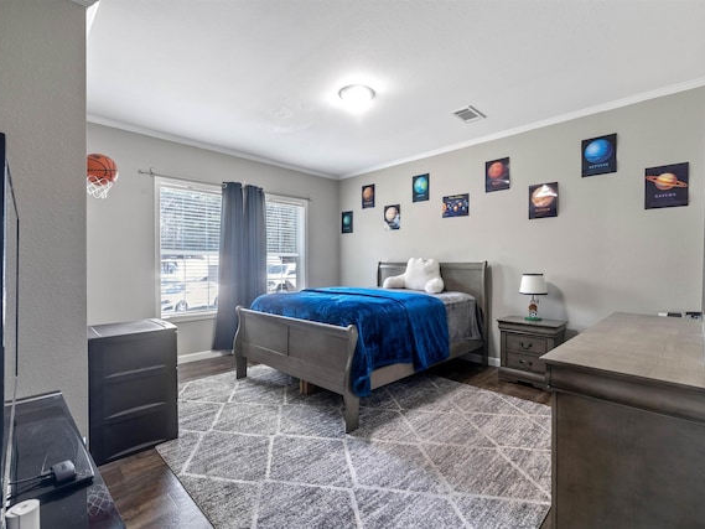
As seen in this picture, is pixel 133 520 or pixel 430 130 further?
pixel 430 130

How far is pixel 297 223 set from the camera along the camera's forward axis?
5.27m

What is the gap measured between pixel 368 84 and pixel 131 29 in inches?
62.1

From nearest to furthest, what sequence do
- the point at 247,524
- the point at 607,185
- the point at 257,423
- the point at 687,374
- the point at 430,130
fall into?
1. the point at 687,374
2. the point at 247,524
3. the point at 257,423
4. the point at 607,185
5. the point at 430,130

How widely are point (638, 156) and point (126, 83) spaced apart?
13.9ft

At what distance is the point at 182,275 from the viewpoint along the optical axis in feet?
13.5

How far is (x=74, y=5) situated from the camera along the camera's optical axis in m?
1.76

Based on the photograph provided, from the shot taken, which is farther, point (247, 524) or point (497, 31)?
point (497, 31)

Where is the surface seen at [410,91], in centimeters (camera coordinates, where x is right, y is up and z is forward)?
(48, 141, 283)

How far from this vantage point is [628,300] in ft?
9.73

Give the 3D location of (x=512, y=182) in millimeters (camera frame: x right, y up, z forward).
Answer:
(1703, 870, 3678)

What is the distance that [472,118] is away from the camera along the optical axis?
3.35 meters

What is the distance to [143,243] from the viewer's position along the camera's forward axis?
378 centimetres

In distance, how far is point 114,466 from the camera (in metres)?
2.03

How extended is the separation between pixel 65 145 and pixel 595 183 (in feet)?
12.8

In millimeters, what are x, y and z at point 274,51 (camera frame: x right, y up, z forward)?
(-513, 1409, 2319)

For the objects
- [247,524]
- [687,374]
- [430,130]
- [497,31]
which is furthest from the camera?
[430,130]

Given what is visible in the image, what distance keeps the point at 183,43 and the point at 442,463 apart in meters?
3.03

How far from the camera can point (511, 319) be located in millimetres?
3433

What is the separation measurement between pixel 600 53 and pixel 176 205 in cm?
413

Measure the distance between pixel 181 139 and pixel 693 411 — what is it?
4566 millimetres

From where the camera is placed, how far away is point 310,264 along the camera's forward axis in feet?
17.5

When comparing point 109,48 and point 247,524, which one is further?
point 109,48
